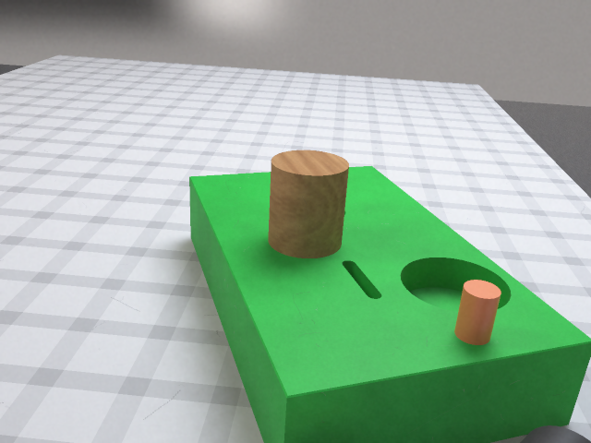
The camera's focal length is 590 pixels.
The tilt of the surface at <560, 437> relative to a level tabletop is 15°.
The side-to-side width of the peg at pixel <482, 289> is 1.3cm.
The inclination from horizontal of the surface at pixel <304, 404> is 90°.
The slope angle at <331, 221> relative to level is 90°.
